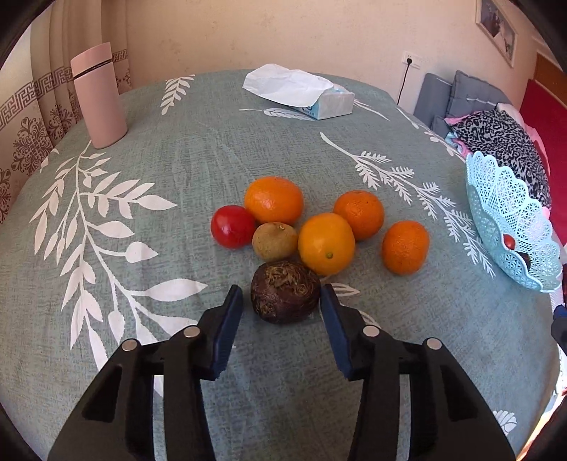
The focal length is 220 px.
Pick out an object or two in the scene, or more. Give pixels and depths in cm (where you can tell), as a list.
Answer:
- red tomato (232, 226): 13.5 cm
- dark brown wrinkled fruit (285, 296): 11.0 cm
- tissue pack (301, 92): 25.3 cm
- small tan fruit (275, 241): 13.0 cm
- pink tumbler (99, 96)

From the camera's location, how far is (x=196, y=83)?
0.334 metres

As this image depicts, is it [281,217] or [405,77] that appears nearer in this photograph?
[281,217]

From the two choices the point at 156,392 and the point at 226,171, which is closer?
the point at 156,392

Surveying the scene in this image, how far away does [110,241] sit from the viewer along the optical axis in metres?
0.138

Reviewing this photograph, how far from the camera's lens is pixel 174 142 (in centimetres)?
22.3

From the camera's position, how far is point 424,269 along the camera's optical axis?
14.9 cm

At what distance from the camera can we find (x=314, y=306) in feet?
0.381

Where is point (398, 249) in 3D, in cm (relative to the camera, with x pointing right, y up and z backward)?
(7.7, -1.0, -12.9)

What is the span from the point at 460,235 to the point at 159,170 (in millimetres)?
327

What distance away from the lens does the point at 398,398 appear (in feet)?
0.139

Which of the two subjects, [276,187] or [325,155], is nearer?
[276,187]

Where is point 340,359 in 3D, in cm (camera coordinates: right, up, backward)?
(2.4, -4.9, -7.4)

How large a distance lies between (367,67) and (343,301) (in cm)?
131.5

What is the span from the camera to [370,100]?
1.287ft

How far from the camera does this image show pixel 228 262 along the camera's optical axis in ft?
0.463

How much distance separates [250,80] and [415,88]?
1435mm

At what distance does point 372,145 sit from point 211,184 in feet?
0.703
